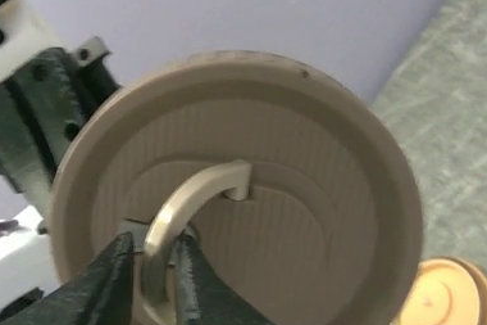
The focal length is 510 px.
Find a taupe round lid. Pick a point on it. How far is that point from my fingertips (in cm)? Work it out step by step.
Where the fingertips would meet: at (153, 243), depth: about 14.9 cm
Taupe round lid: at (319, 248), depth: about 16.1 cm
Forward = object depth - fingertip depth = 16.1 - 14.9 = 1.2 cm
Right of the fingertips: about 5.3 cm
Down from the fingertips: about 0.3 cm
Straight-line distance = sqrt(forward^2 + right^2 + down^2) = sqrt(1.2^2 + 5.3^2 + 0.3^2) = 5.4 cm
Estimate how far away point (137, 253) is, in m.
0.159
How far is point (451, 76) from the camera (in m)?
0.595
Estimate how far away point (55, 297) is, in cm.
9.6
